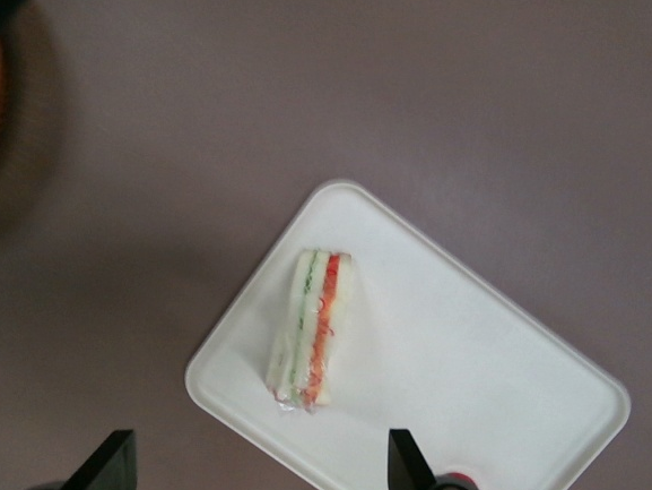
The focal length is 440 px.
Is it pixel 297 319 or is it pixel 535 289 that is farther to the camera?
pixel 535 289

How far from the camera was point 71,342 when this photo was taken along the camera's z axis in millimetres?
433

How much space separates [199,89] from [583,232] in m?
0.385

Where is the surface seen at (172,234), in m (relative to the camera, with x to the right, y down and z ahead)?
(-0.149, -0.009, 0.423)

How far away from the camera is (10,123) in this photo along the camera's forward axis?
41.4 centimetres

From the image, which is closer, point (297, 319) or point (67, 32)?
point (297, 319)

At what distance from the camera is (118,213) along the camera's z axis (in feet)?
1.383

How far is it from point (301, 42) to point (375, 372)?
32.0 centimetres

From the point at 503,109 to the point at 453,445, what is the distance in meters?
0.328

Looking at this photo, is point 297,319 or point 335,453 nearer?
point 297,319

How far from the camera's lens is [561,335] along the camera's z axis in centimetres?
42.3

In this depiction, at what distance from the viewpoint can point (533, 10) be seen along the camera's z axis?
40.1 centimetres

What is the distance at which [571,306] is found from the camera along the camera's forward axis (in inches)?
16.55

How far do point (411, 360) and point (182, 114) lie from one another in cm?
32.1

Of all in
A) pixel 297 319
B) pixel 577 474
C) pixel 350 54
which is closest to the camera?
pixel 297 319

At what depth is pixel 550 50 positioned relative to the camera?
1.322 feet

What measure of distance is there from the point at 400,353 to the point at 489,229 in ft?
0.481

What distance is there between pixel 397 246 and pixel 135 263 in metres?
0.255

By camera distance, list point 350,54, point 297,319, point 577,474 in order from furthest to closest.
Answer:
point 577,474
point 350,54
point 297,319

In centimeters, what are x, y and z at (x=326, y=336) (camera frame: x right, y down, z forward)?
(0.0, 7.6, 36.1)

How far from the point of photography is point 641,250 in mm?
415

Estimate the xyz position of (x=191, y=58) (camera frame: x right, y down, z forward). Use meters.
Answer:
(-0.125, -0.172, 0.409)

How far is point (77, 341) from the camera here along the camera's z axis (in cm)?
43.3
